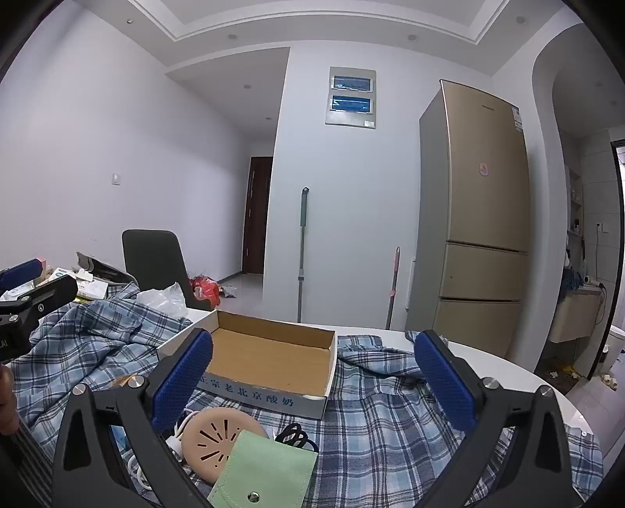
- Any idea how far the point at <293, 295> is from the round peach disc at <215, 437>?
- 137.7 centimetres
- Between the round peach disc at <215, 437> and the point at <484, 228>, which is at greater depth?
- The point at <484, 228>
- How far from the camera would you say the point at <218, 384> is?
- 25.5 centimetres
- What's the camera depth reading for the point at <293, 295>?
- 153.2 centimetres
- I'd like to know which is nearer the camera: the point at <155, 306> or the point at <434, 124>.
- The point at <155, 306>
- How far from the camera would you say the point at <438, 267> is?
- 101.8 centimetres
- Work out how far the point at <483, 163> is from the camera's viewpoint.
- 83.0 centimetres
